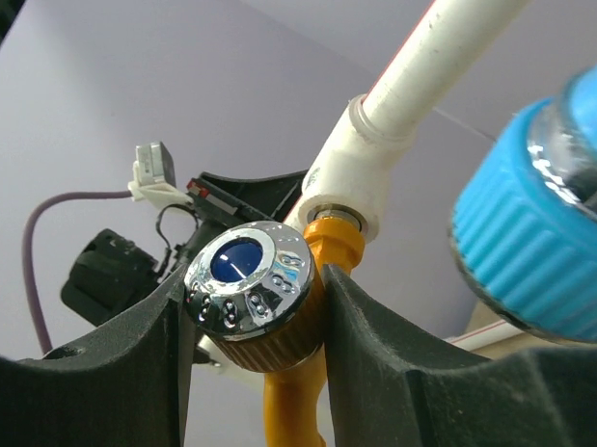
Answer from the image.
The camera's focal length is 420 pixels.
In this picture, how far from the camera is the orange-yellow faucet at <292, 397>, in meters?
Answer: 0.128m
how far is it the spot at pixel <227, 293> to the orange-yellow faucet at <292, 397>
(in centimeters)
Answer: 4.4cm
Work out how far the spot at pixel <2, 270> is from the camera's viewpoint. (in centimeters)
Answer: 61.9cm
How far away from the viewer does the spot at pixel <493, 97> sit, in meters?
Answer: 0.693m
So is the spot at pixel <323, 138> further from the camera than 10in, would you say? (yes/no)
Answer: yes
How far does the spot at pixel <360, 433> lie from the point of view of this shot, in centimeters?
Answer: 8.7cm
